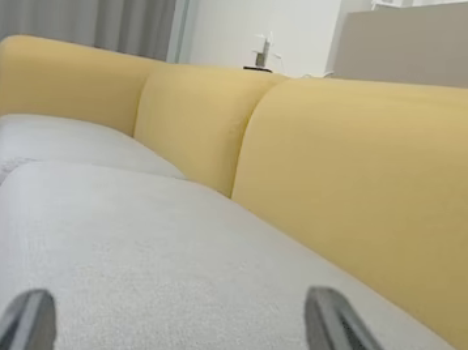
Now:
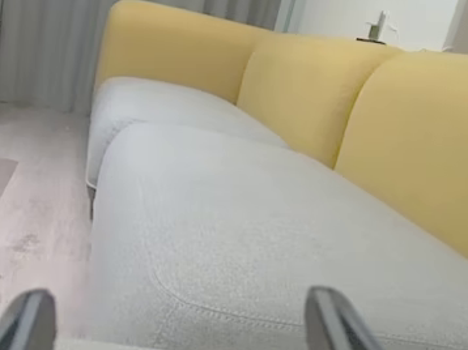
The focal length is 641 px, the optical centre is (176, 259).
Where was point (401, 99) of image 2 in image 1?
[288, 126]
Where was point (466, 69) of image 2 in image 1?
[347, 94]
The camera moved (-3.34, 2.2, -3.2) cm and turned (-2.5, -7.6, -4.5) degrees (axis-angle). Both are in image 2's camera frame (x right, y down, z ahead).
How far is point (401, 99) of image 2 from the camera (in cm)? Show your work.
Match in image 1: (288, 126)
Lens distortion: small
With the camera's turn undone = (288, 126) rotated by (2.5, 7.6, 4.5) degrees = (392, 105)
Disparity in x = 392 − 401 = -9 px, too small to triangulate
Depth by eye ≈ 142.1 cm
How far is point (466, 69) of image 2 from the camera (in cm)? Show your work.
Match in image 1: (347, 94)
Lens distortion: small
With the camera's turn undone = (347, 94) rotated by (2.5, 7.6, 4.5) degrees = (459, 73)
Disparity in x = 459 − 466 = -7 px, too small to triangulate
Depth by eye ≈ 126.3 cm
